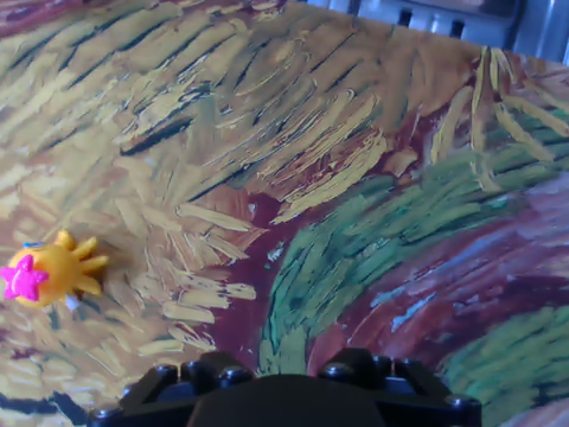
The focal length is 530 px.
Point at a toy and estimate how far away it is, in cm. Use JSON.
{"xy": [51, 268], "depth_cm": 38.5}
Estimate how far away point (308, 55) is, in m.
0.409
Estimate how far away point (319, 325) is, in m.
0.405
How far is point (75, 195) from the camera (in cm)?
42.2
